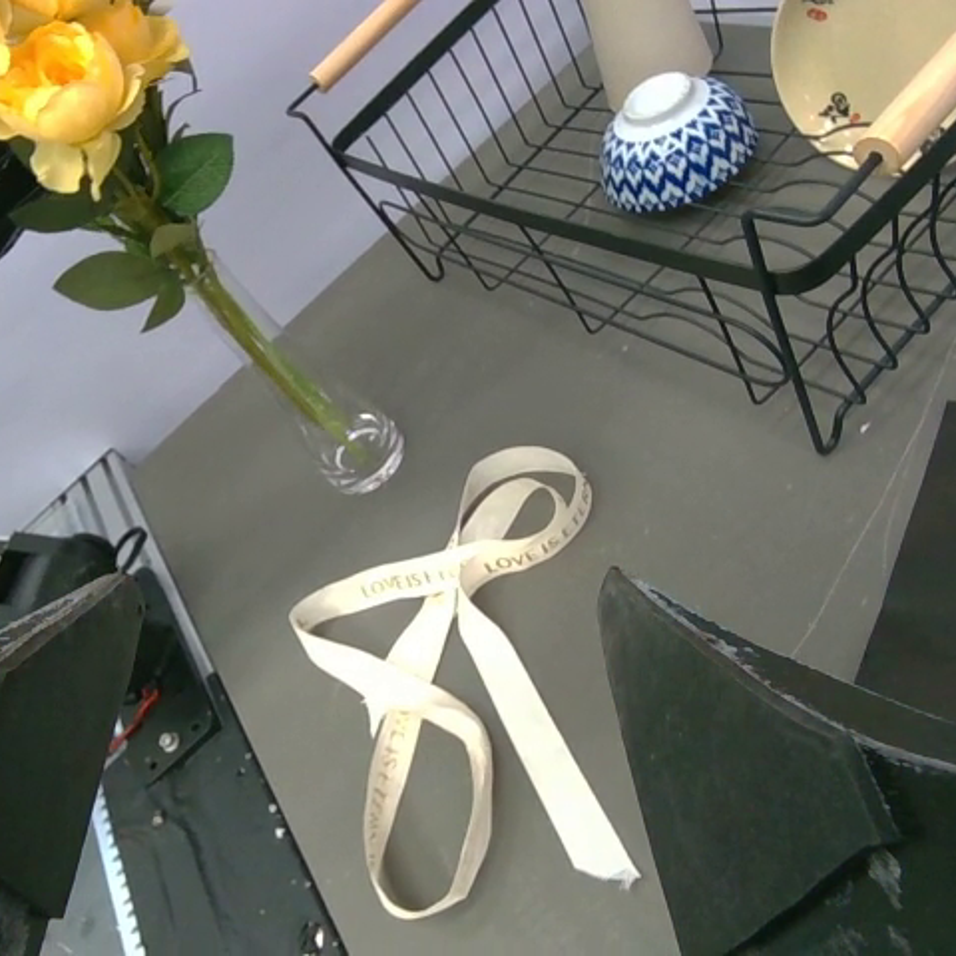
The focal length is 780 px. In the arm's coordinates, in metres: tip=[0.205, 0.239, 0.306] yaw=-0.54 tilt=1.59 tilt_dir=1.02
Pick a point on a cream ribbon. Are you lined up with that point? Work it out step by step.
Cream ribbon: at (403, 698)
Going straight down, the gripper lands at: (696, 915)
Gap right in the image ≈ -0.141 m
Gap up in the image ≈ 0.136 m
Image right, in the arm's axes = (cos(yaw), sin(yaw)) = (cos(-0.54), sin(-0.54)) = (0.858, -0.514)
Image up, in the arm's axes = (-sin(yaw), cos(yaw)) = (0.514, 0.858)
Move = gap right × image right + gap up × image up = -0.141 × (0.858, -0.514) + 0.136 × (0.514, 0.858) = (-0.051, 0.189) m
New position = tip + move = (0.205, 0.239) + (-0.051, 0.189) = (0.154, 0.428) m
Distance to move = √((-0.051)² + 0.189²) = 0.196 m
Lined up (within 0.02 m)? 0.196 ≥ 0.02, so no
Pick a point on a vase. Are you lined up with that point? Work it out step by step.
Vase: at (355, 443)
Going straight down, the gripper lands at: (696, 915)
Gap right in the image ≈ -0.156 m
Gap up in the image ≈ 0.326 m
Image right, in the arm's axes = (cos(yaw), sin(yaw)) = (cos(-0.54), sin(-0.54)) = (0.858, -0.514)
Image up, in the arm's axes = (-sin(yaw), cos(yaw)) = (0.514, 0.858)
Move = gap right × image right + gap up × image up = -0.156 × (0.858, -0.514) + 0.326 × (0.514, 0.858) = (0.034, 0.360) m
New position = tip + move = (0.205, 0.239) + (0.034, 0.360) = (0.239, 0.599) m
Distance to move = √(0.034² + 0.360²) = 0.362 m
Lined up (within 0.02 m)? 0.362 ≥ 0.02, so no
